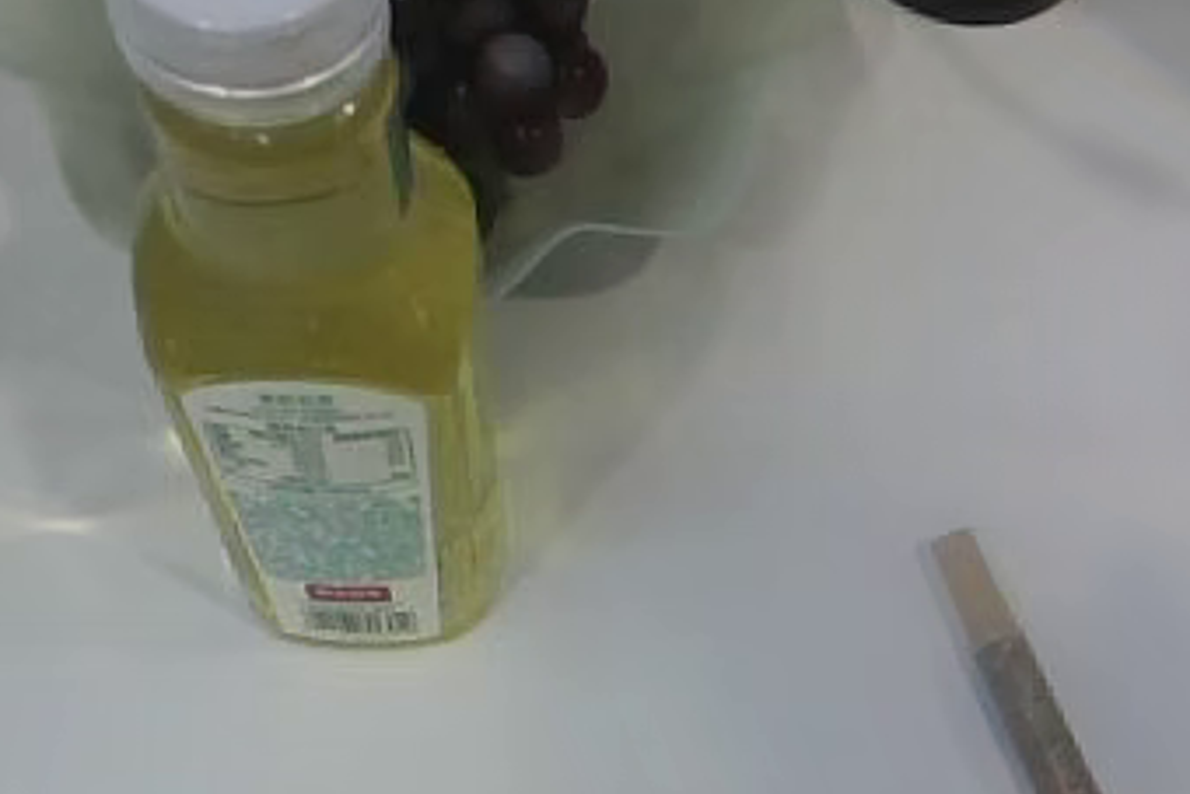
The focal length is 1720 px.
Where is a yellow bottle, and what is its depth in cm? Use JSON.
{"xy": [306, 264], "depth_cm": 29.4}
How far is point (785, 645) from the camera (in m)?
0.433
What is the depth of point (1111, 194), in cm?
50.2
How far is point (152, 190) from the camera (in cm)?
30.6
